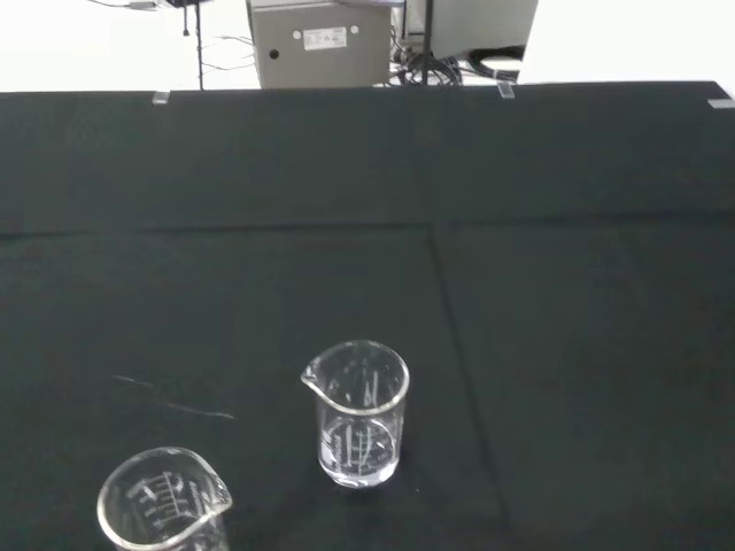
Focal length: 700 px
Query: is the camera less than 800 mm away from the point at (658, 503)
Return a boolean.
Result: true
Query: I'd like the distance from the camera to the point at (362, 53). (in millimetres) Number only.
Result: 2262
Query: Estimate depth: the point at (177, 297). (in millimetres) Number only.
Result: 692
Query: What's the camera's distance to the point at (535, 68), in millimetres? Number only.
Result: 2121
